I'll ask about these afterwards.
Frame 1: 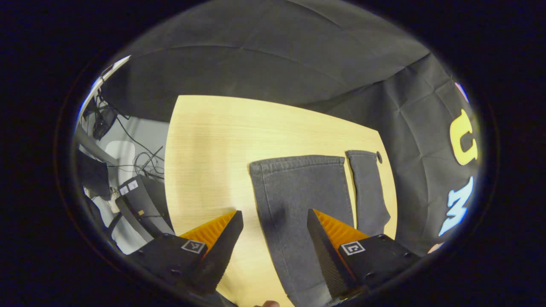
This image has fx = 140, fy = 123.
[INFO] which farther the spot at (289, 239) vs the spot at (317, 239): the spot at (289, 239)
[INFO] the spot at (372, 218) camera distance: 0.290 metres
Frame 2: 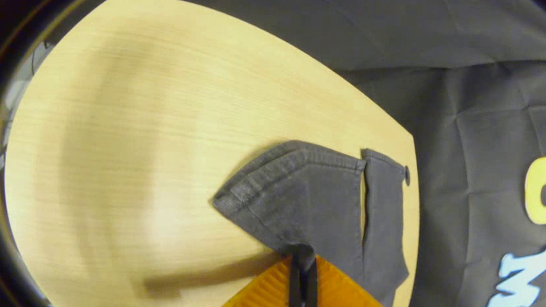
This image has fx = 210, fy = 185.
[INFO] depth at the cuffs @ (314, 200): 0.185 metres
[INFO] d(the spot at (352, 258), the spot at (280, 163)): 0.162 metres
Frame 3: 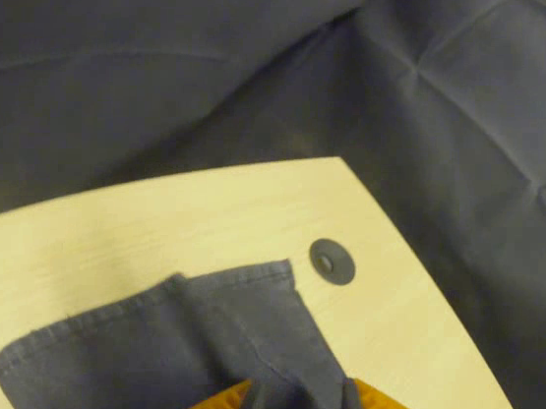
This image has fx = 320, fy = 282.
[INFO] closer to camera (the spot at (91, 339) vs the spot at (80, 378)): the spot at (80, 378)
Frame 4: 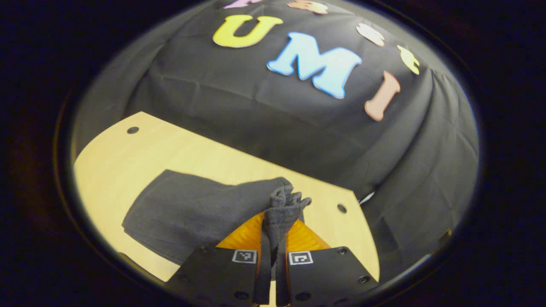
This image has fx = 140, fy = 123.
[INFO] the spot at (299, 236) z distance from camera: 0.087 metres
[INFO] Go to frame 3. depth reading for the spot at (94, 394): 0.115 metres
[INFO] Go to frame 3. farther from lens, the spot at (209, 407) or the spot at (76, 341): the spot at (76, 341)
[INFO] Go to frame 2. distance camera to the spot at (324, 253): 0.180 metres
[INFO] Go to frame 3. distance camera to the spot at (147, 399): 0.126 metres
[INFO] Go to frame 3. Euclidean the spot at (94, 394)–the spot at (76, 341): 0.034 metres
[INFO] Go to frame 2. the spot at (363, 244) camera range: 0.230 metres
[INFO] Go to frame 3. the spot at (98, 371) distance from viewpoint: 0.126 metres
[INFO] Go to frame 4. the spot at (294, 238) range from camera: 0.083 metres
